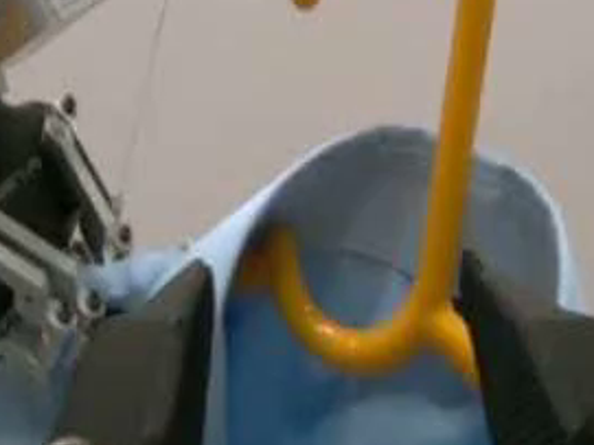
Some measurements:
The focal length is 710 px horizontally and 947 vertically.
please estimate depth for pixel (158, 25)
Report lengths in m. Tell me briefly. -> Looking through the camera, pixel (158, 25) is about 0.792 m away.
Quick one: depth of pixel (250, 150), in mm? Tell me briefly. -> The distance from the camera to pixel (250, 150) is 764 mm.
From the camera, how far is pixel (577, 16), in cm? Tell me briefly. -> Pixel (577, 16) sits 71.3 cm from the camera.
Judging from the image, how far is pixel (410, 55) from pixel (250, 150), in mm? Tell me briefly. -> From pixel (410, 55) to pixel (250, 150) it is 179 mm.
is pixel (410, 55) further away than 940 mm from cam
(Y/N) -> N
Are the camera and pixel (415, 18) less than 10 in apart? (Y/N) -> N
